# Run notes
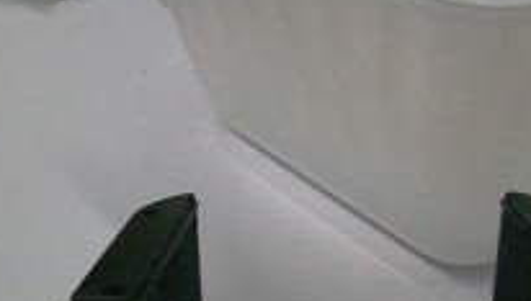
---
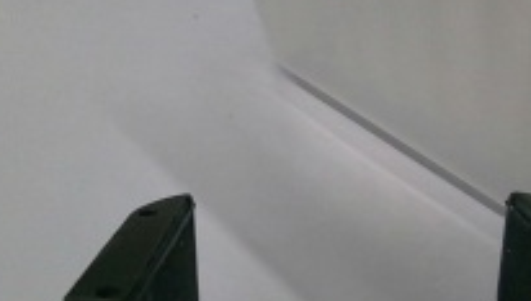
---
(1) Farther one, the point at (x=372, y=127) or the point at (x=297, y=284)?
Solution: The point at (x=372, y=127)
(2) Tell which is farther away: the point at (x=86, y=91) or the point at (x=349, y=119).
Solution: The point at (x=86, y=91)
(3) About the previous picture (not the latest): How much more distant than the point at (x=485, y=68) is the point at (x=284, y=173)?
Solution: Approx. 10.2 centimeters
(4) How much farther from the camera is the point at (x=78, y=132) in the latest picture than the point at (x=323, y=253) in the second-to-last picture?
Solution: 3.7 centimeters
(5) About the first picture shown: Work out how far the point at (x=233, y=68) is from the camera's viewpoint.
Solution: Approx. 17.4 centimeters
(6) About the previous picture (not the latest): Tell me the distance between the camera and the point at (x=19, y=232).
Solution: Approx. 20.2 centimeters
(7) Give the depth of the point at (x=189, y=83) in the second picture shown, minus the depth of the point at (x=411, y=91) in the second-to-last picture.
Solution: 10.5 centimeters
